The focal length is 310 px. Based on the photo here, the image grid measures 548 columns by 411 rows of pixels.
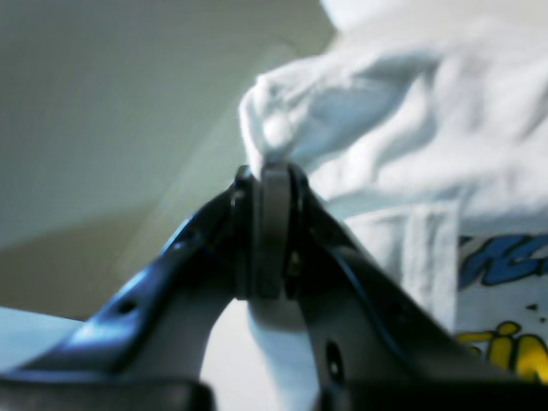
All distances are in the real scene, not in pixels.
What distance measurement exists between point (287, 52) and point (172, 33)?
22.6 cm

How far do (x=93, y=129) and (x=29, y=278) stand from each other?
264 mm

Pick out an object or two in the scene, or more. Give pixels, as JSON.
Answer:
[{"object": "t-shirt", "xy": [413, 131]}]

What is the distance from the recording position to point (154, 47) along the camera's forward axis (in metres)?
0.47

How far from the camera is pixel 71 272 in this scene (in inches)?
20.70

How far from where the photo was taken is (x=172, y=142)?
546 mm

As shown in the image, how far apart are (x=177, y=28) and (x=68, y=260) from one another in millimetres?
419

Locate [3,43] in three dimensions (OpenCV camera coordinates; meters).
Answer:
(-0.333, -0.199, 0.374)

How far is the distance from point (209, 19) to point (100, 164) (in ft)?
0.96

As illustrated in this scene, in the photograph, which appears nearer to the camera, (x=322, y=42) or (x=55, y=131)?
(x=55, y=131)

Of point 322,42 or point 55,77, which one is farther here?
point 322,42

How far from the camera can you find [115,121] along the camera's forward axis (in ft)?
1.56

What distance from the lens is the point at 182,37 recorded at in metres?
0.49

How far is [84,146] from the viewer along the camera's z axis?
1.522 ft

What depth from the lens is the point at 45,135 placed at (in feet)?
1.42

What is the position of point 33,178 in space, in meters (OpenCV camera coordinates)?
(-0.349, -0.038, 0.444)

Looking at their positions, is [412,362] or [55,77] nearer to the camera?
[412,362]

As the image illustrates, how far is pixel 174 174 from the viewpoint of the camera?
1.877 ft
